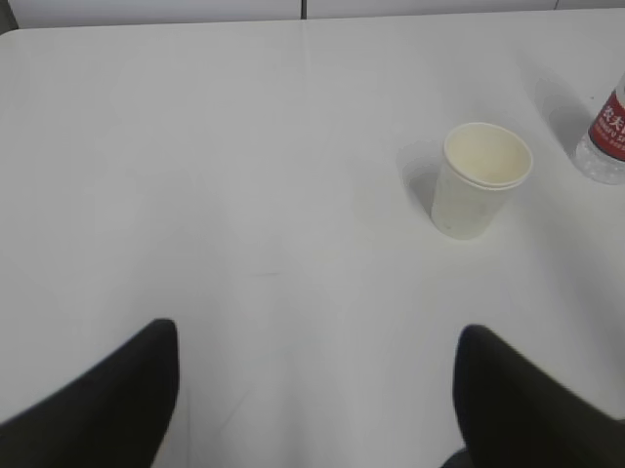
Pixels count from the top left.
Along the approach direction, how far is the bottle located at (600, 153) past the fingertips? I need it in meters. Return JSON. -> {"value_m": 0.356}
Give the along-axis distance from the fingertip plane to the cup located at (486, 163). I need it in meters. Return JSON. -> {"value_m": 0.290}
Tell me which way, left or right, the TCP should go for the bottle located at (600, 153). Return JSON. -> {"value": "right"}
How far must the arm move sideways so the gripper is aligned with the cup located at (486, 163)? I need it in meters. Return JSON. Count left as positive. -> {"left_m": -0.140}
